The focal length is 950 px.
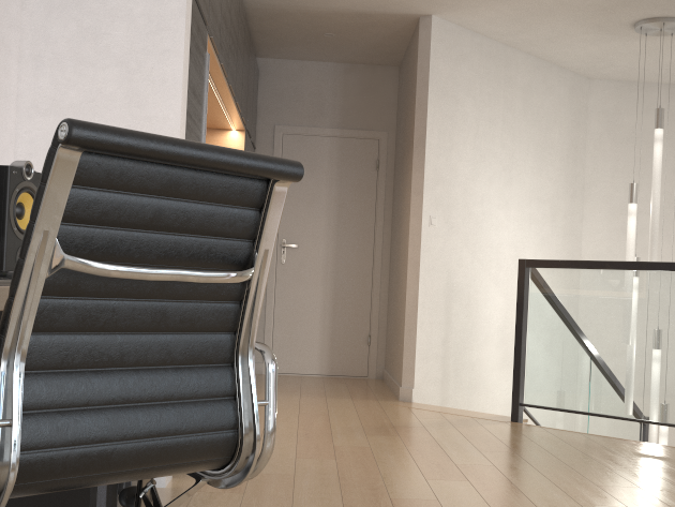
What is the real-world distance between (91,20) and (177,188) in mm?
2281

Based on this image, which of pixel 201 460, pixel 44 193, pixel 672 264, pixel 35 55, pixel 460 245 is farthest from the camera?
pixel 460 245

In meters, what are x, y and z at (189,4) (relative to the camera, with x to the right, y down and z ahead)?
(-0.56, -0.95, 3.67)

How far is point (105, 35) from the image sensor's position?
3.58 m

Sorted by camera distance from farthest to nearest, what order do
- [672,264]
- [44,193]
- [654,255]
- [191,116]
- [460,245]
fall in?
1. [460,245]
2. [654,255]
3. [672,264]
4. [191,116]
5. [44,193]

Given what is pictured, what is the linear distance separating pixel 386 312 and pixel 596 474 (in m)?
4.10

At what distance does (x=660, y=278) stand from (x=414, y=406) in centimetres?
190

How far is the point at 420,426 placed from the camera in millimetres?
5420

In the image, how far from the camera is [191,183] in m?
1.55

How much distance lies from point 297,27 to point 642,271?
3.29 metres

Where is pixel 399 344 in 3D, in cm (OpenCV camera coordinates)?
(46, 67, 698)

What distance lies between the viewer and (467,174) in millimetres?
6984

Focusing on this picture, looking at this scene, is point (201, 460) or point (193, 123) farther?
point (193, 123)

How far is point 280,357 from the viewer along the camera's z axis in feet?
26.7

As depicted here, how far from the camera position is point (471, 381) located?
7060 millimetres

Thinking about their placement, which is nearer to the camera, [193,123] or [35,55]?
[35,55]

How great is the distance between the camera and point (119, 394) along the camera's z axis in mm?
1547

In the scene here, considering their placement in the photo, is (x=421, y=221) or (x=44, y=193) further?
(x=421, y=221)

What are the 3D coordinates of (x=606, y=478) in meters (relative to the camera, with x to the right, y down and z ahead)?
(1.17, 0.98, 4.07)

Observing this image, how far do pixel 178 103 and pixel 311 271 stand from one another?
4645 millimetres

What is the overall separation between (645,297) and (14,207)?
12.0 ft

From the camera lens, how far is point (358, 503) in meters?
3.40

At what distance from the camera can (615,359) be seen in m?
5.35
